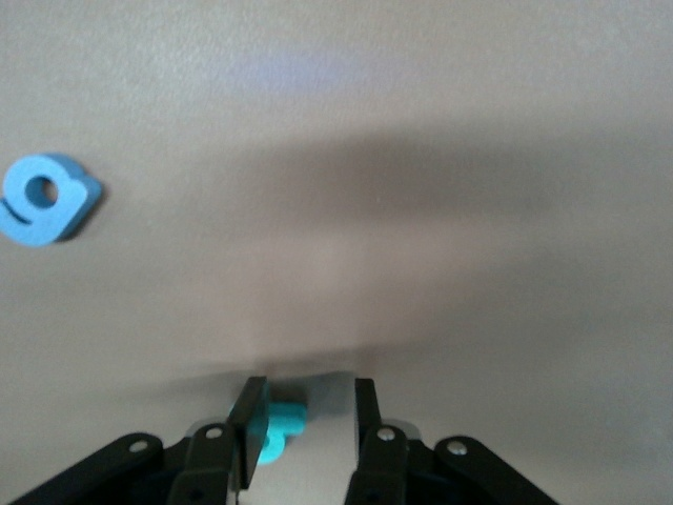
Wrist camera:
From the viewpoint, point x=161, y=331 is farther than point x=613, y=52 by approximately 2.8 centimeters.
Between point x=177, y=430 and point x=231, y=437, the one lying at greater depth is point x=177, y=430.
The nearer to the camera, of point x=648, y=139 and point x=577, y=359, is point x=648, y=139.
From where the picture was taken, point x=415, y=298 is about 15.3 centimeters away.
